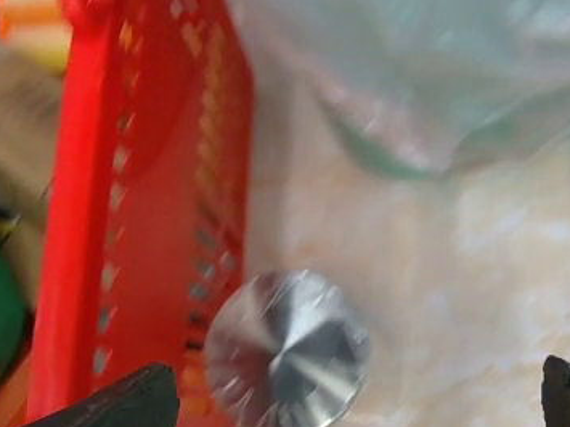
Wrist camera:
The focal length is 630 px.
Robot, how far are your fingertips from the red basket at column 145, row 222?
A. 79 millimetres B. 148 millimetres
B

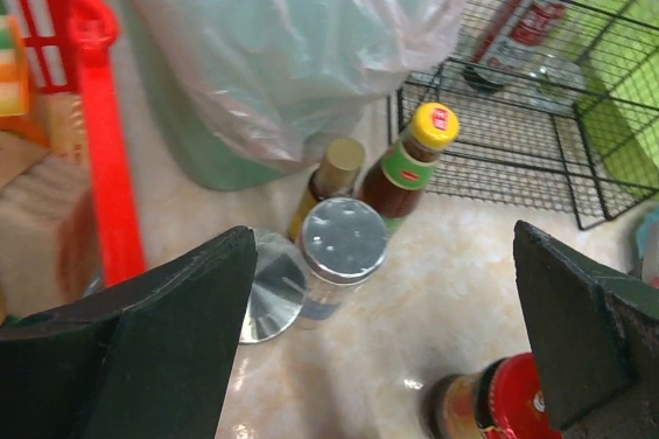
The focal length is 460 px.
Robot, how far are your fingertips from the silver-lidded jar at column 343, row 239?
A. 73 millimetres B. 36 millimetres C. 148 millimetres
C

